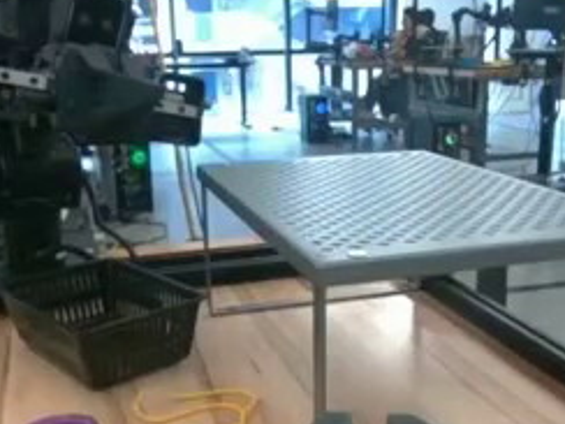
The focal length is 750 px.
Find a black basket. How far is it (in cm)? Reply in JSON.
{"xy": [107, 344], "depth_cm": 54.3}
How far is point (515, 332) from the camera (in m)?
0.603
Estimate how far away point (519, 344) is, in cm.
59.8
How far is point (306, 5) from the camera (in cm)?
464.7
